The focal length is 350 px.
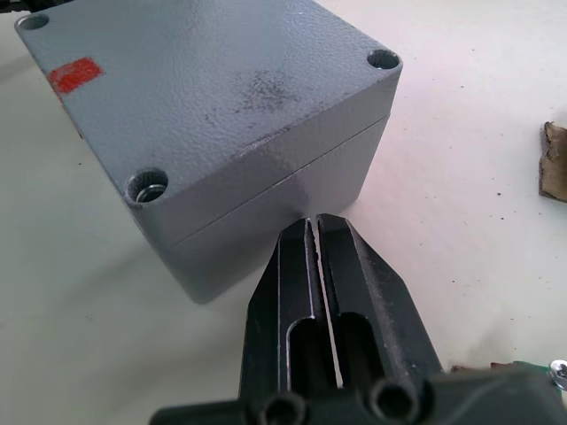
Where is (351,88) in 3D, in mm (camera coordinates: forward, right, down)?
(71, 14, -25)

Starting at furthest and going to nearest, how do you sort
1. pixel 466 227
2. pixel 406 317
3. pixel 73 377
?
pixel 466 227 > pixel 73 377 > pixel 406 317

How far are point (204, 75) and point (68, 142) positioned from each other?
77 millimetres

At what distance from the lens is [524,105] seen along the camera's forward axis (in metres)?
0.151

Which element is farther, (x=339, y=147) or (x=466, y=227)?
(x=466, y=227)

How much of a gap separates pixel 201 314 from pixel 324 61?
0.238 ft

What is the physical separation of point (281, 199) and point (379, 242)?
0.142 feet

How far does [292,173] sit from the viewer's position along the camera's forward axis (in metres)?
0.079

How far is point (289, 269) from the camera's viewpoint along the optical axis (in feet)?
0.252

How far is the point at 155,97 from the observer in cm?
6.7

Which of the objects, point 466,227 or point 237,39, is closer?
point 237,39

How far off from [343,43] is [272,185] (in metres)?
0.037

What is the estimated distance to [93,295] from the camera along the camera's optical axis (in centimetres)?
9.6

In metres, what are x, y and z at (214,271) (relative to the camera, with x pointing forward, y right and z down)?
(0.085, -0.017, 0.015)

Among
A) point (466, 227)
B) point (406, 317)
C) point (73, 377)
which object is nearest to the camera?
point (406, 317)

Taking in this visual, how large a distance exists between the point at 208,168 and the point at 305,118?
0.021 meters

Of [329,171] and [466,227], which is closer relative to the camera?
[329,171]

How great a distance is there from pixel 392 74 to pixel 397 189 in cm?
5.3

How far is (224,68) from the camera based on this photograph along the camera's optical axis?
0.074 metres

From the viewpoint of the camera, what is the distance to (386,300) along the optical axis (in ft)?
0.208

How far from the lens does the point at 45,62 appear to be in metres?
0.073

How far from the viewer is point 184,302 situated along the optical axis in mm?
97

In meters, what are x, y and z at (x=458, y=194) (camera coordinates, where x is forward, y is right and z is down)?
(0.123, 0.062, -0.006)
